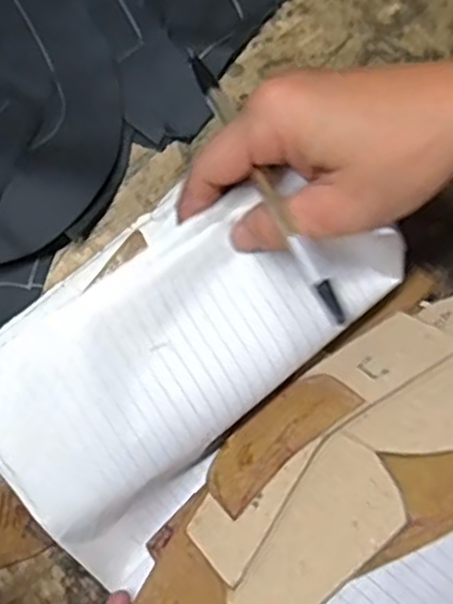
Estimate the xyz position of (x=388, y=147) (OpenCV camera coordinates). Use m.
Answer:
(0.056, -0.053, 0.265)

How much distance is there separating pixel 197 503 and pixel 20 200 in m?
0.172

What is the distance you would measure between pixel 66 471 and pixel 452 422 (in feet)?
0.525

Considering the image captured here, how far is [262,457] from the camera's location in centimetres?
33.2

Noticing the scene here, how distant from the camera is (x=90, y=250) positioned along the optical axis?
1.270 feet

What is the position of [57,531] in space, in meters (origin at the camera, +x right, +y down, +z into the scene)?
(-0.070, 0.095, 0.303)

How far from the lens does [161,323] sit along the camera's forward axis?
1.004ft

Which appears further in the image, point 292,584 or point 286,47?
point 286,47

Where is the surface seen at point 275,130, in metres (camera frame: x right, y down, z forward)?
(0.017, -0.061, 0.271)

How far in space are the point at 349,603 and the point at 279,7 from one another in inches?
12.20

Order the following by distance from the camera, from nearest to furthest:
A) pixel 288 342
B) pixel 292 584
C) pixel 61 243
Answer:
1. pixel 292 584
2. pixel 288 342
3. pixel 61 243

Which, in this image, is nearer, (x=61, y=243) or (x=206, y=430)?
(x=206, y=430)

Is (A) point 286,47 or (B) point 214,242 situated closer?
(B) point 214,242

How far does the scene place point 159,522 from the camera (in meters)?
0.337

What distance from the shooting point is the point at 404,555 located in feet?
0.948

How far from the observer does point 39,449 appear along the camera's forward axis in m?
0.289

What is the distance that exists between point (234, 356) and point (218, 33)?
0.625 ft

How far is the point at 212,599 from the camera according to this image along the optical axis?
0.984 ft

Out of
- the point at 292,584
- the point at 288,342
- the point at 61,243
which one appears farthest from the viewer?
the point at 61,243

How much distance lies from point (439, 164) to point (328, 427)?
0.409 feet

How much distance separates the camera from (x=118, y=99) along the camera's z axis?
39.5 cm

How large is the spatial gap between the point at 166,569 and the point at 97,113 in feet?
0.756

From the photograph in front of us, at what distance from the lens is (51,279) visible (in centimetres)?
38.2
